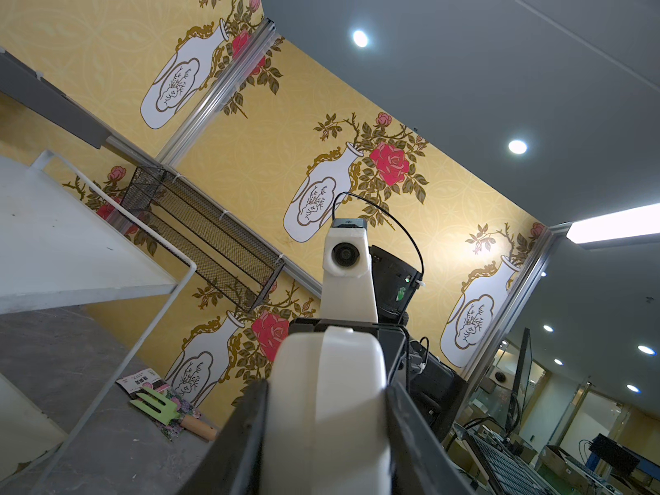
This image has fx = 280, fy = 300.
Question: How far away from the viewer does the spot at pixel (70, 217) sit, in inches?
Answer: 9 inches

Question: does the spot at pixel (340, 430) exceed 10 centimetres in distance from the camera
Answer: no

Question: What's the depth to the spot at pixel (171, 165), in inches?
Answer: 32 inches

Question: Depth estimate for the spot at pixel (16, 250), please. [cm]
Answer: 15 centimetres

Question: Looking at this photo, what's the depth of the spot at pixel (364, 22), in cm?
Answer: 74 centimetres

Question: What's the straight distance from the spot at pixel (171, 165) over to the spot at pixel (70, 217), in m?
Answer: 0.65 metres

